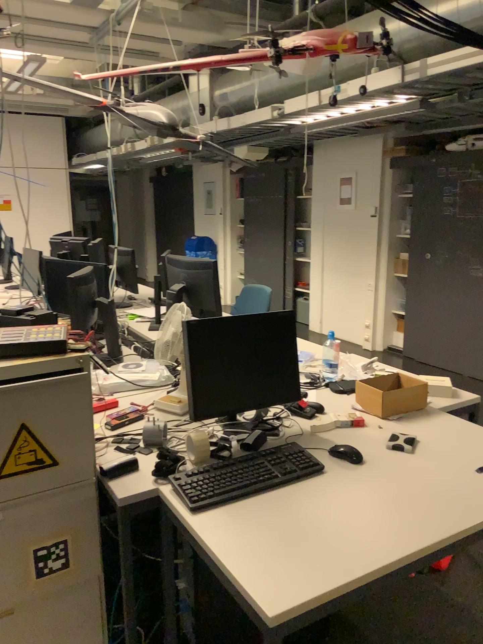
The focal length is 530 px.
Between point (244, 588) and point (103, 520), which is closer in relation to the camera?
point (244, 588)

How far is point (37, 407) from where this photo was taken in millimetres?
1498

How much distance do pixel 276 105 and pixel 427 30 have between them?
202 cm

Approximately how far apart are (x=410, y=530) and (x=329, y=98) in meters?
2.64

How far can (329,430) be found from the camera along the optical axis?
6.45 feet

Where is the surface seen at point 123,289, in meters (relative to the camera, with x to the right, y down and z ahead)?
(-0.91, -0.20, 4.14)

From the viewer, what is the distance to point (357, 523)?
54.1 inches

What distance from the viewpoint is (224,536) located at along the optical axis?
1.33 m

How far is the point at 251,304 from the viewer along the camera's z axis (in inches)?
146

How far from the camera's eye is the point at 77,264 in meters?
3.30

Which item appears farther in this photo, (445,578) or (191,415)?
(445,578)

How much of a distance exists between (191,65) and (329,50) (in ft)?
1.62

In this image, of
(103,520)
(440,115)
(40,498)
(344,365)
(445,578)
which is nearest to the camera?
(40,498)

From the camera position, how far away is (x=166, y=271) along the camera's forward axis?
3191 mm

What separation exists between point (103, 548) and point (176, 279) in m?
1.65

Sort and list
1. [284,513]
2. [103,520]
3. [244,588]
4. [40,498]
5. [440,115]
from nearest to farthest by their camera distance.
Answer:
[244,588] → [284,513] → [40,498] → [103,520] → [440,115]

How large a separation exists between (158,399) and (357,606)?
3.70 ft

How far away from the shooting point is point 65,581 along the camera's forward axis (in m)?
1.64

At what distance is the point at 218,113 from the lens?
4.28m

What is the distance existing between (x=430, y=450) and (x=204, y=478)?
776mm

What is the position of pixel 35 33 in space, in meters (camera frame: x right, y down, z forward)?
(-1.48, -2.04, 3.86)

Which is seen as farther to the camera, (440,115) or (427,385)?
(440,115)

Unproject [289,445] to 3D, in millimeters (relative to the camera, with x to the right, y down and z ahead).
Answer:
(166, 442, 1814)
